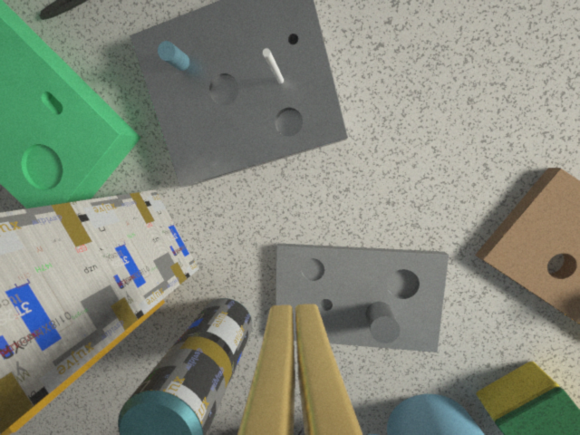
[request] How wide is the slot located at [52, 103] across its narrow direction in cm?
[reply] ~1.1 cm
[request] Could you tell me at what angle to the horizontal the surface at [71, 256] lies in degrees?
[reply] ~90°
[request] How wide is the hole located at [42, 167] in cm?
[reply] ~4.0 cm
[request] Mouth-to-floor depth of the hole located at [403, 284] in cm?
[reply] ~0.8 cm
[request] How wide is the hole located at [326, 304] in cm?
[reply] ~1.2 cm
